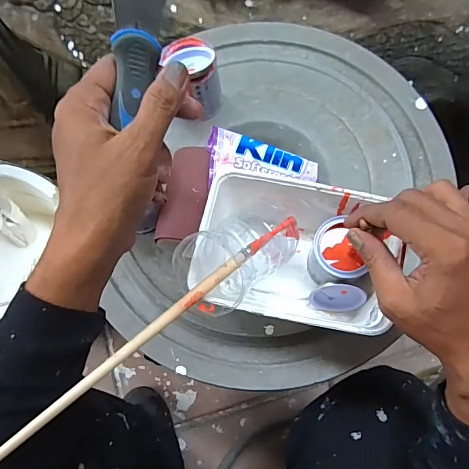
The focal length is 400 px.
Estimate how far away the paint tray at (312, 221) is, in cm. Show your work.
Edge pixels: (207, 198), (385, 198)
Real size ≈ 16.6 cm
Size in pixels = 385 - 207 = 178 px
Distance from the camera = focal length · real size / size in pixels = 400 · 16.6 / 178 = 37.3 cm
